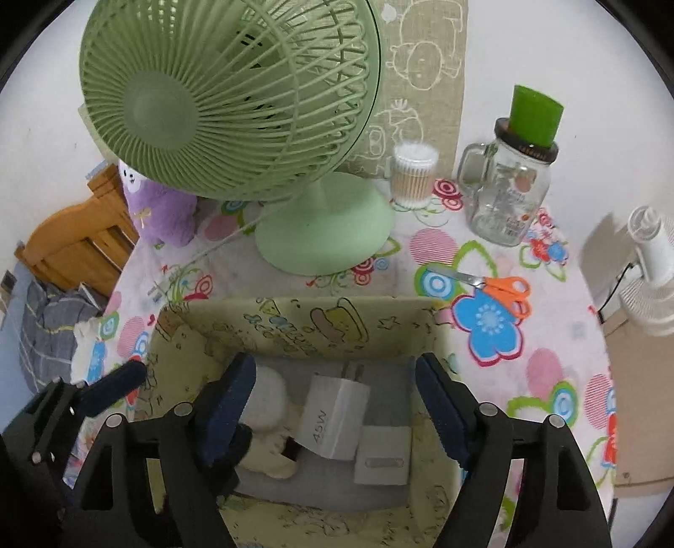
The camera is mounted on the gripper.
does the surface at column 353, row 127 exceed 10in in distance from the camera No
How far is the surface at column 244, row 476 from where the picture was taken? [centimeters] 17.0cm
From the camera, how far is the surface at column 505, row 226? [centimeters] 24.0cm
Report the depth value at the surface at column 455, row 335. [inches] 8.7in
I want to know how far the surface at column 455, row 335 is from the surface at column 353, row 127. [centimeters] 19.5cm
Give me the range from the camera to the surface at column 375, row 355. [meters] 0.197m
